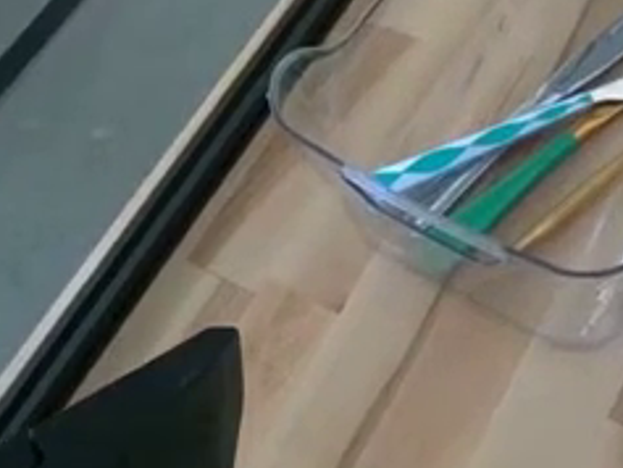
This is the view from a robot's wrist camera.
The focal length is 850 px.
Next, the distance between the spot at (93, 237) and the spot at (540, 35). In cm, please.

119.5 centimeters

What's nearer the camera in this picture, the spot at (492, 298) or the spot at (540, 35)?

the spot at (492, 298)

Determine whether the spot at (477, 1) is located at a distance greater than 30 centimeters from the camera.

yes

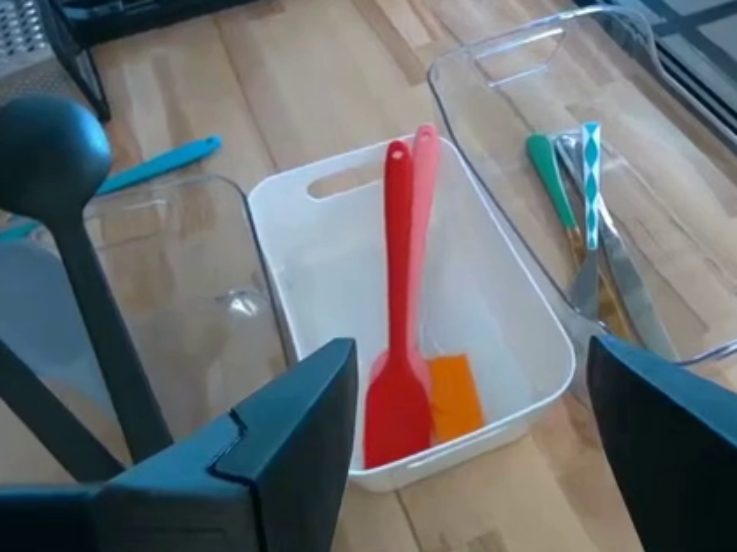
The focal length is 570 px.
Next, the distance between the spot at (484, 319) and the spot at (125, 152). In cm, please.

34.4 centimeters

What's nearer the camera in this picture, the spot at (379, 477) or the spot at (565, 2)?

the spot at (379, 477)

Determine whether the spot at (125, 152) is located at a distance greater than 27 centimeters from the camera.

yes

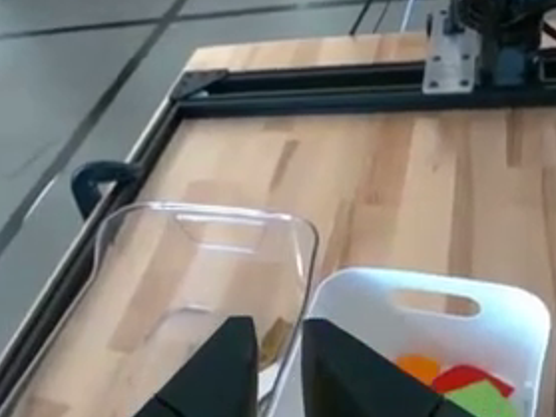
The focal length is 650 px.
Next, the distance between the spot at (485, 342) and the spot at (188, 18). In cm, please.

288.6 centimeters

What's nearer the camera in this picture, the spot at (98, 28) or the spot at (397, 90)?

the spot at (397, 90)

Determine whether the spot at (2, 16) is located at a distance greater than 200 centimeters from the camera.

yes

